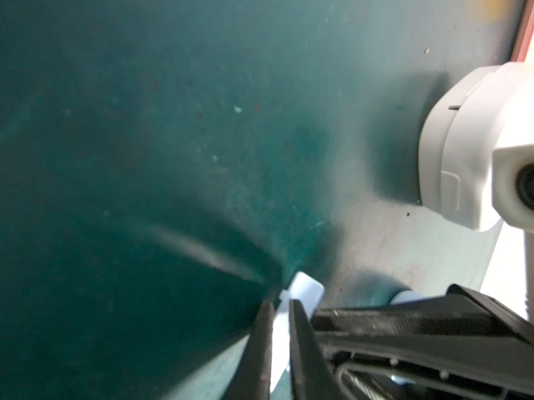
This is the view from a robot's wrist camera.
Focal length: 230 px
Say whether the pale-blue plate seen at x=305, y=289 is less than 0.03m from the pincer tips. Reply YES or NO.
YES
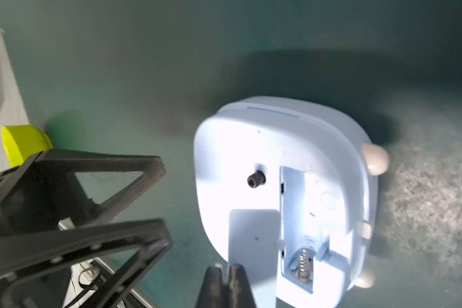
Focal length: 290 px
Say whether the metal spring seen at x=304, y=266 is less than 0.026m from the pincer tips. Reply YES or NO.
NO
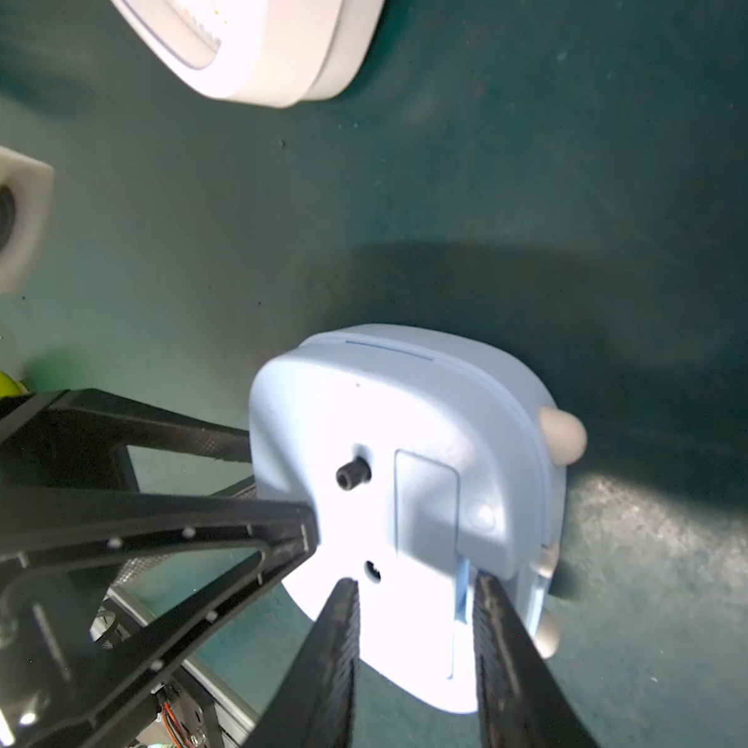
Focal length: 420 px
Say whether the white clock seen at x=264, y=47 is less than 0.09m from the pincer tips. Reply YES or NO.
NO
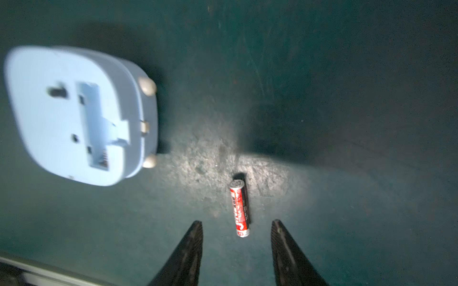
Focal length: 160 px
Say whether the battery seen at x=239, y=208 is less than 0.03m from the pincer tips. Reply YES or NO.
NO
